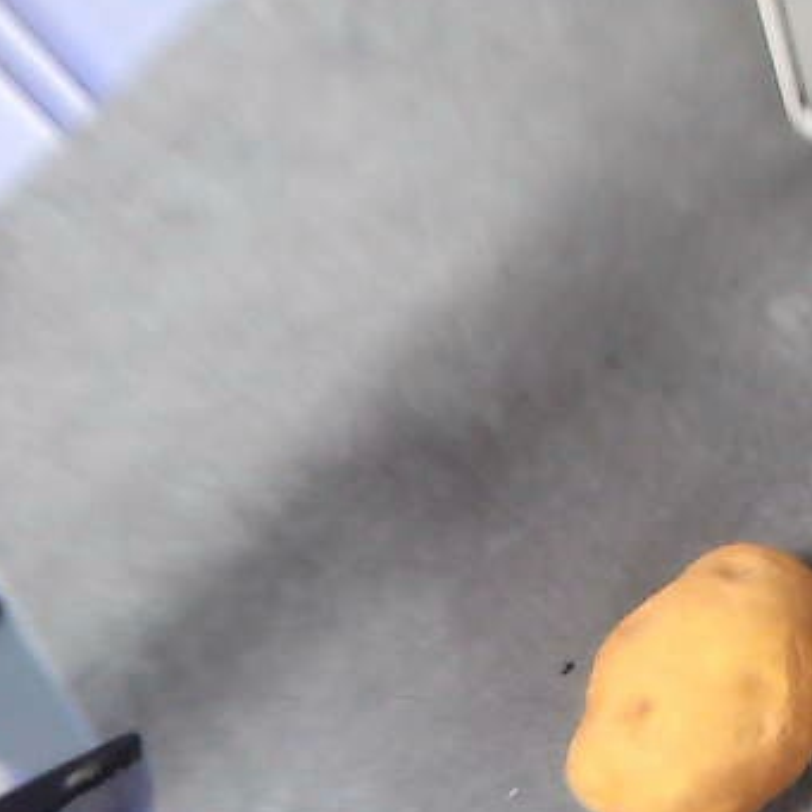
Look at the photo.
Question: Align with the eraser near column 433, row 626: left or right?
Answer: I can't see the eraser here.

